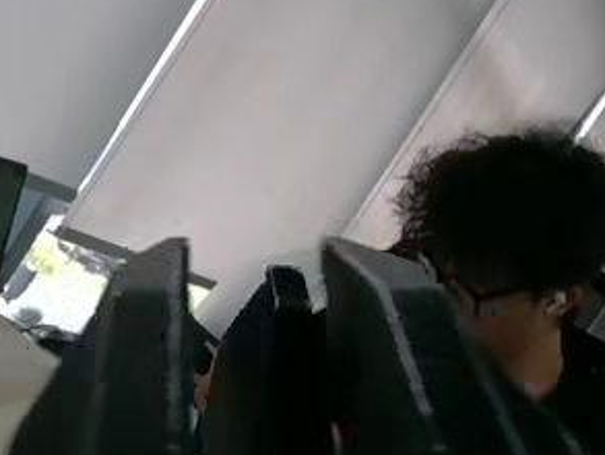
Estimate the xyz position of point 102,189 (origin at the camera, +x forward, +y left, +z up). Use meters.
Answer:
(1.414, 0.355, 0.069)

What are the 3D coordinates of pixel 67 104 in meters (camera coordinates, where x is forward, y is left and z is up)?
(1.241, 0.369, 0.193)

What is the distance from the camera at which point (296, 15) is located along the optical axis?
1548 mm

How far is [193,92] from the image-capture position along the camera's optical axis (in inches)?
57.44

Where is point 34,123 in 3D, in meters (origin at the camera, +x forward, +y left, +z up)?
(1.198, 0.408, 0.159)

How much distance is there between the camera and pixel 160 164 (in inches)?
58.75

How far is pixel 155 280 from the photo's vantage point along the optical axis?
8.3cm

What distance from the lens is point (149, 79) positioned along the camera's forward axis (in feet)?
4.44

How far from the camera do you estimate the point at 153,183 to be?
1502 millimetres

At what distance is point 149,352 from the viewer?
6.9 cm

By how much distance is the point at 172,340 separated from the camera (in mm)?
71

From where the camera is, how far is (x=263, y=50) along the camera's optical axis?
5.033 ft
